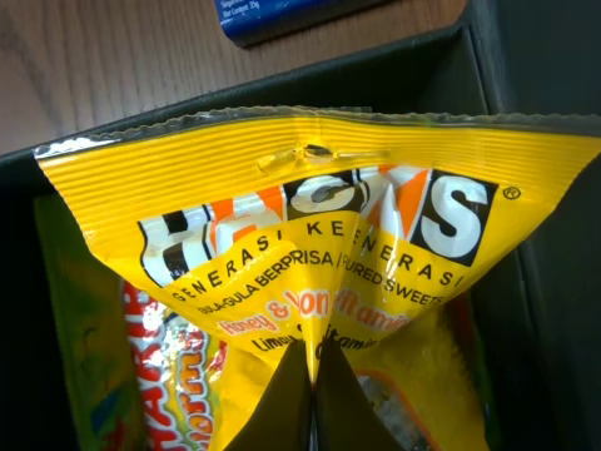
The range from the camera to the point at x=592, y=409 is 0.103 m.
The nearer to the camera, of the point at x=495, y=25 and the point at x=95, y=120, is the point at x=495, y=25.
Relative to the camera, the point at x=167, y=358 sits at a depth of 0.182 m.
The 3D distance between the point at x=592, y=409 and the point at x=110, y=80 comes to 0.221 m.
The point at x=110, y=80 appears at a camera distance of 0.192 m.
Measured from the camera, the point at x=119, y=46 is 0.190 m away.
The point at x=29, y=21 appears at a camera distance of 0.195 m.
